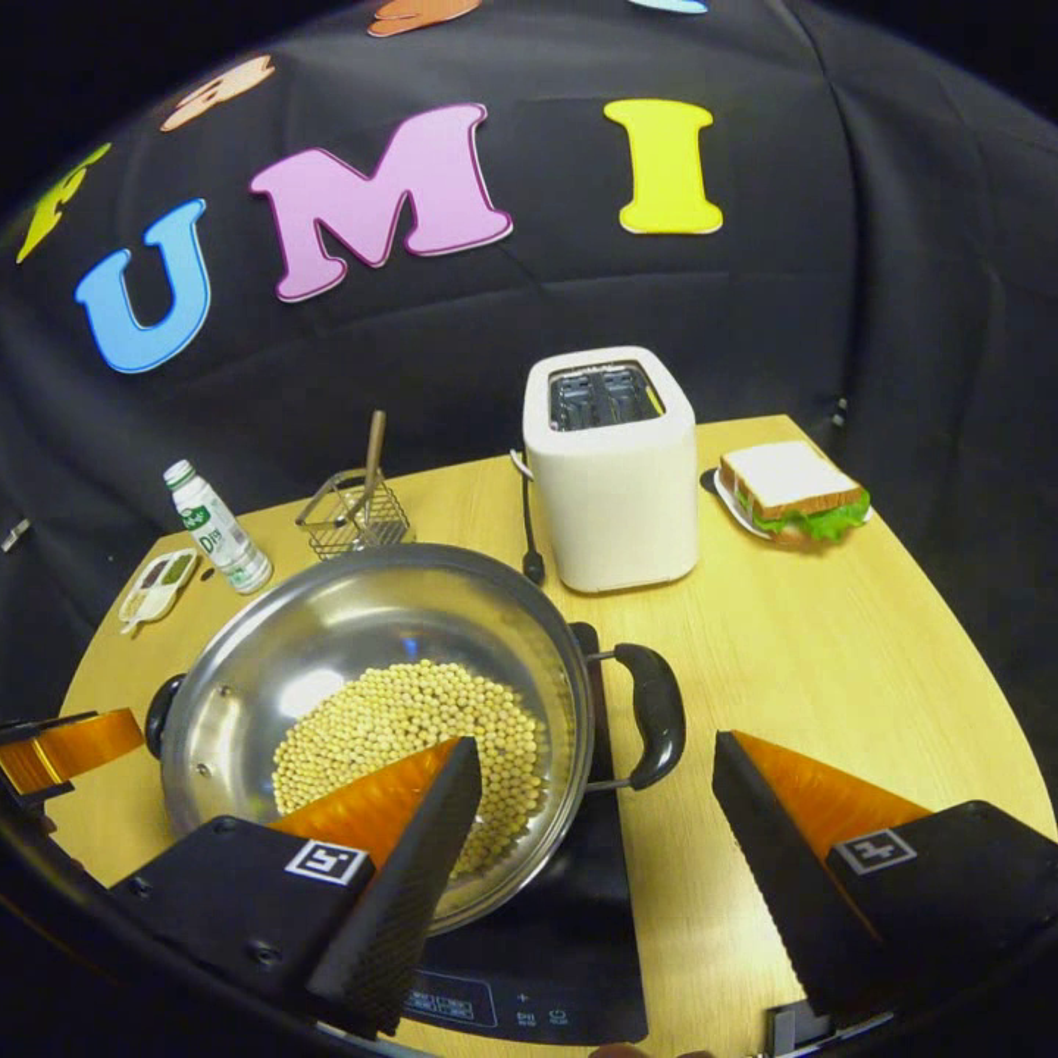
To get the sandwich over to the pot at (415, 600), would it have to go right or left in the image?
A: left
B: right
A
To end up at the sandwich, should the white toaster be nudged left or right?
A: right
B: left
A
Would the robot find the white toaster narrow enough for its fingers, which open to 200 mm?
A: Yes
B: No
A
